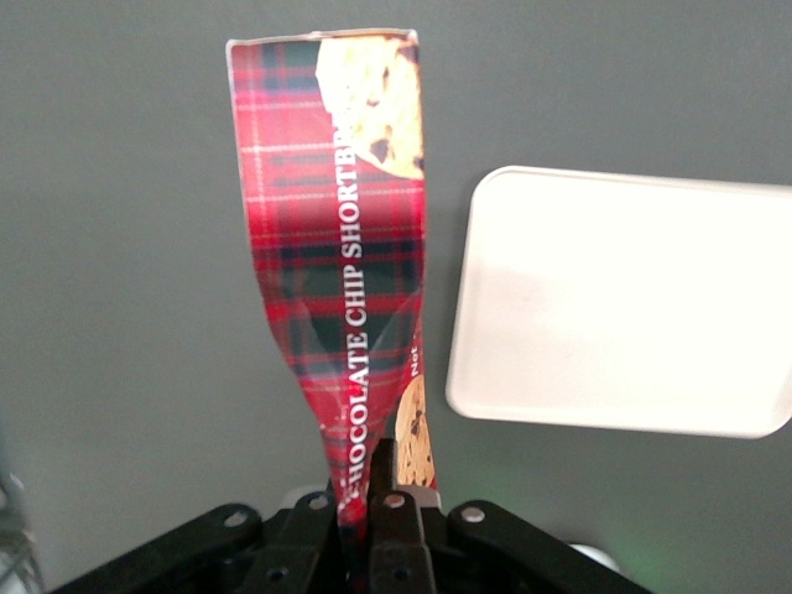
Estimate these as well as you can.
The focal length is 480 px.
Could you tell me how long the red cookie box is in the real world?
Answer: roughly 4.2 in
I'd like to know which is nearer the camera: the tray or the red cookie box.
Answer: the red cookie box
Would the red cookie box go between two walls 0.9 in apart?
Answer: nope
